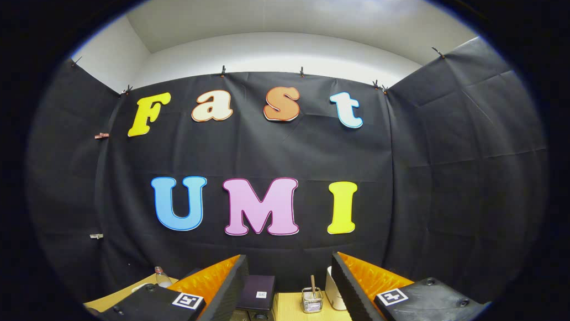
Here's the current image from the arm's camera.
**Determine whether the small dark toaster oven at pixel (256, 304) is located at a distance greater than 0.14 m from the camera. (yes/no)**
Yes.

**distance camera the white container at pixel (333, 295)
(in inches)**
Its depth is about 19.4 in.

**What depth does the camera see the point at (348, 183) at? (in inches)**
The depth is 34.6 in.

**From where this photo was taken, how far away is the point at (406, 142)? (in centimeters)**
It's 91.2 cm away.

